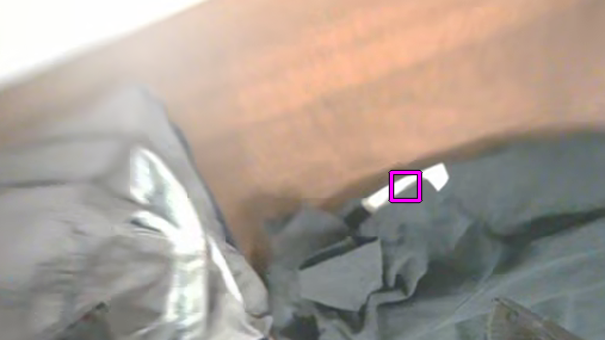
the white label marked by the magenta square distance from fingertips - 28 centimeters
